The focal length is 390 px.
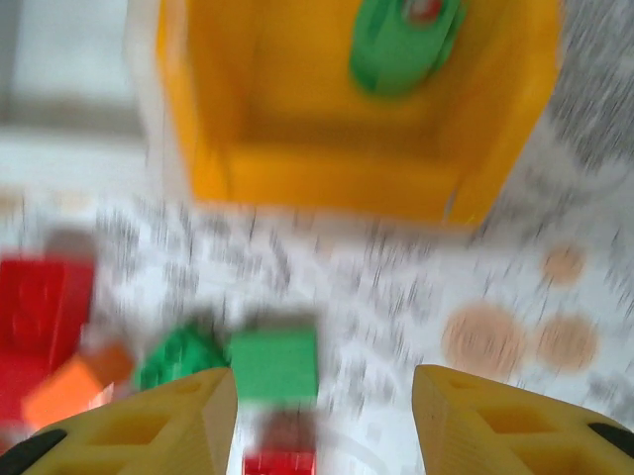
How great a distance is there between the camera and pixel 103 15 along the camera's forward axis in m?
0.197

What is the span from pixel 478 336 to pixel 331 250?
0.084 m

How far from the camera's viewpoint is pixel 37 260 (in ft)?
0.563

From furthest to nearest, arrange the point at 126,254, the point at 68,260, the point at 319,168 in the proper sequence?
the point at 126,254 > the point at 68,260 > the point at 319,168

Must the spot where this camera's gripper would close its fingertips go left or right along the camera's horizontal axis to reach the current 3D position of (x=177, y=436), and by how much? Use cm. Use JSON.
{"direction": "left", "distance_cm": 2.4}

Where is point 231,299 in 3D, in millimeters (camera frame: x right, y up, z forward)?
(-44, -31, 191)

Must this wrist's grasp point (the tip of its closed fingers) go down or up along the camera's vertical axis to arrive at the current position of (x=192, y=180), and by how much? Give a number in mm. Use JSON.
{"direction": "up", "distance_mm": 58}

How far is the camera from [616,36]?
193 mm

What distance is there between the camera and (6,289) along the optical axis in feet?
0.563

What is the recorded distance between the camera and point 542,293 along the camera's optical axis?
18.9 centimetres

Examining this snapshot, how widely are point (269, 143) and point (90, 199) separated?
95 mm

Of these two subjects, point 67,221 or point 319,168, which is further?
point 67,221

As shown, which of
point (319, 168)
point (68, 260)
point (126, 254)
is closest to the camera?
point (319, 168)

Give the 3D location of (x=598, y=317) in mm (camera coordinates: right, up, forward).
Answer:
(137, -39, 188)

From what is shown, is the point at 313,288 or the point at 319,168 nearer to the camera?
the point at 319,168

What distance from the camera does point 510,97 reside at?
0.128 metres

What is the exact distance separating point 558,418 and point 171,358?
0.499 feet

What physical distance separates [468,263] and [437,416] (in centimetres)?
12.6

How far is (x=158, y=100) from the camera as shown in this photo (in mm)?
132

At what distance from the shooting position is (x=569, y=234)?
0.189m

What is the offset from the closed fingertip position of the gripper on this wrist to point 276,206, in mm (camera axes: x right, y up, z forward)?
(-19, 48, 68)

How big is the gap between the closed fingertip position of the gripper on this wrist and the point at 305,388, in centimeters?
8.6

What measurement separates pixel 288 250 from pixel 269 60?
0.095 m

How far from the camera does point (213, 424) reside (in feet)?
0.251

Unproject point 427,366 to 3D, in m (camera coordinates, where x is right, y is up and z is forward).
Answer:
(0.025, -0.030, 0.088)

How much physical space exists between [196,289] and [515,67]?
163 millimetres

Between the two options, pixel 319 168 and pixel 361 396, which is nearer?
pixel 319 168
